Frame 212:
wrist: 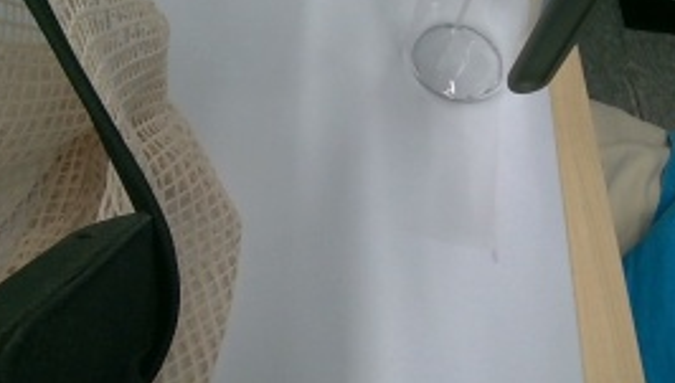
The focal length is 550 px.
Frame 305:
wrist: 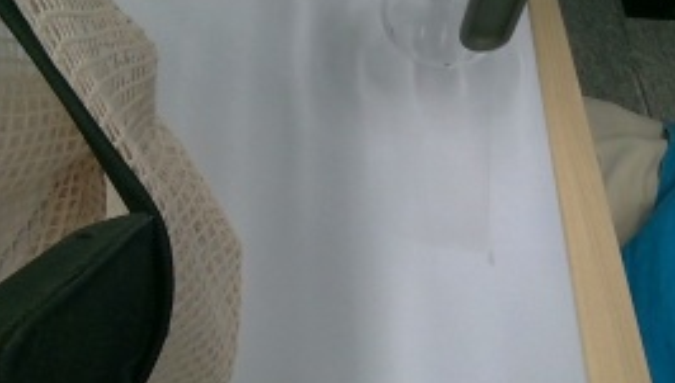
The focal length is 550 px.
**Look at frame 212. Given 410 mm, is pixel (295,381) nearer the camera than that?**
Yes.

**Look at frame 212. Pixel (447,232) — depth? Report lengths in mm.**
252 mm.

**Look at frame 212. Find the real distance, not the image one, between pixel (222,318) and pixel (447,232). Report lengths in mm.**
106 mm.

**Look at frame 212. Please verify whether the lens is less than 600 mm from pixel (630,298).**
Yes.

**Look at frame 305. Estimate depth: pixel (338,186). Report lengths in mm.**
264 mm.

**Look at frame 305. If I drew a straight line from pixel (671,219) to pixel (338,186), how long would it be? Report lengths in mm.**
225 mm.

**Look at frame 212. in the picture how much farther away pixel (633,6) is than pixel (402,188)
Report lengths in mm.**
849 mm.

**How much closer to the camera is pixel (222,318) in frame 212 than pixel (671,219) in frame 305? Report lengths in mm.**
111 mm.

